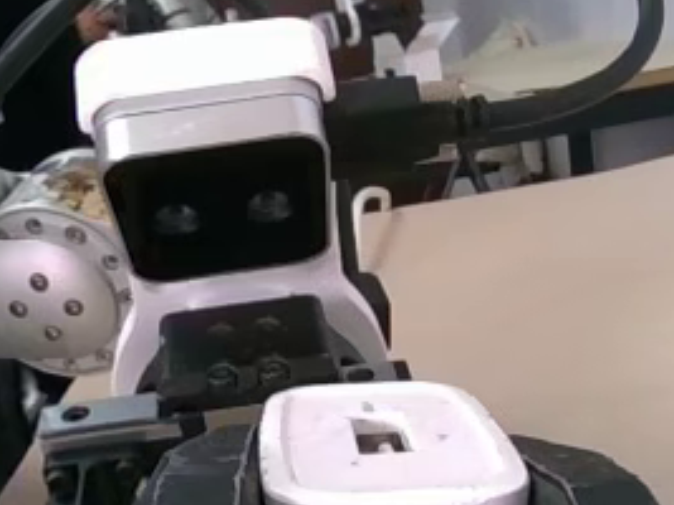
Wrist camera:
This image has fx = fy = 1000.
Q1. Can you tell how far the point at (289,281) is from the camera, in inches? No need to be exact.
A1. Around 9in.

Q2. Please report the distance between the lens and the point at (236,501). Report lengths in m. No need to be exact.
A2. Around 0.07m.

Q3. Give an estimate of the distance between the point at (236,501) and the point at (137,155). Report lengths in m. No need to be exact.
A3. Around 0.12m.

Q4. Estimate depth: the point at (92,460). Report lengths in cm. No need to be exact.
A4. Around 19cm.

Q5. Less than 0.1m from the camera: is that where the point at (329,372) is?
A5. No.

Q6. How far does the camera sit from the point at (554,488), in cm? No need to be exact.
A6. Around 8cm.

